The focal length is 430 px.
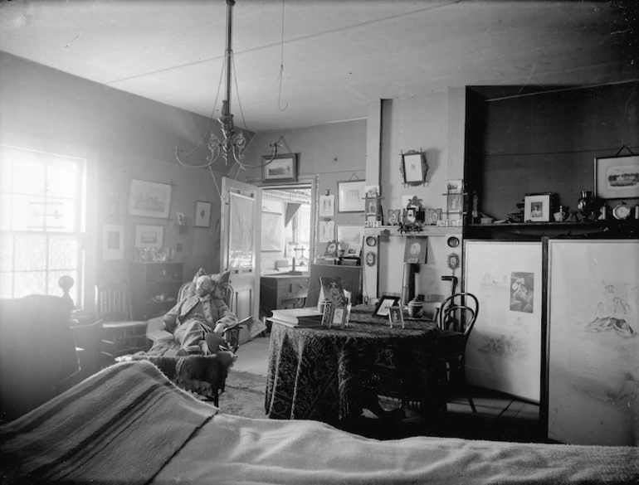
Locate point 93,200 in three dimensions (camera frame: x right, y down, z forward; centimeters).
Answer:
(-270, -50, 508)

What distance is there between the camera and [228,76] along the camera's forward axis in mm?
2766

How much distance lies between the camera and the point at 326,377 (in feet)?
9.59

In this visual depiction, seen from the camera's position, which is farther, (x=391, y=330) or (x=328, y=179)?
(x=328, y=179)

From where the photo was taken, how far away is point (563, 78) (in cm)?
453

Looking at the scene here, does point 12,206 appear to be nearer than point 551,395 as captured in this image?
No

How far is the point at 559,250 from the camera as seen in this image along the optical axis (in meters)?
3.24

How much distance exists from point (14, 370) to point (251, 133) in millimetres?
6225

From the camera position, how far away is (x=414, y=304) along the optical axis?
12.2 feet

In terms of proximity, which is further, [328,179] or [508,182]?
[328,179]

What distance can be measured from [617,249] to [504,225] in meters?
1.93

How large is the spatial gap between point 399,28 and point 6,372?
356 cm

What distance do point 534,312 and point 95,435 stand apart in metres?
4.16

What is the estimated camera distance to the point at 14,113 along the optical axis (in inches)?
167

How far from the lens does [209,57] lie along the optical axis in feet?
13.8

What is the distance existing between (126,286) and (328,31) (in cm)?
370

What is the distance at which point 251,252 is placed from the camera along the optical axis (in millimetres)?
6973

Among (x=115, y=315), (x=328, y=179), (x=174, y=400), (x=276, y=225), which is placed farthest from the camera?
(x=276, y=225)

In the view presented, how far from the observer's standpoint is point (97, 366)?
4.54 metres

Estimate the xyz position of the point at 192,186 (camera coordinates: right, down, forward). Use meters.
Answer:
(-1.91, -0.85, 6.40)

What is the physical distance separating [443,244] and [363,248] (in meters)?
1.08

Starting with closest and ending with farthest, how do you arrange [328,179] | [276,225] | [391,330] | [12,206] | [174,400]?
1. [174,400]
2. [391,330]
3. [12,206]
4. [328,179]
5. [276,225]

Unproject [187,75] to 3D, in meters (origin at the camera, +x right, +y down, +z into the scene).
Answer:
(-1.46, -1.85, 4.71)
